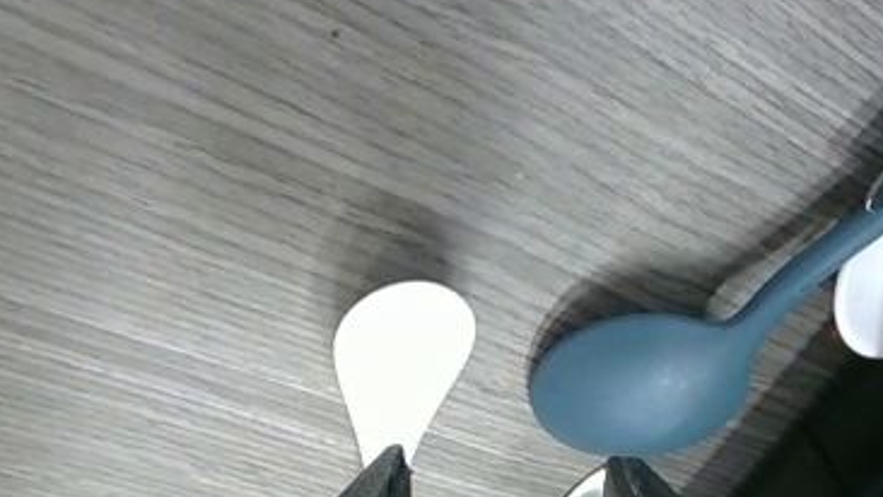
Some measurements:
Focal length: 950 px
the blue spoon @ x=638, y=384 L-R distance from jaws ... 2.4 centimeters to the right
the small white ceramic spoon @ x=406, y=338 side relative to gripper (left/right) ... left
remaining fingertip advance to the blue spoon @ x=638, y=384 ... 3.3 centimeters
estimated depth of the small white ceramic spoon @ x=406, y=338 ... 16.8 centimeters
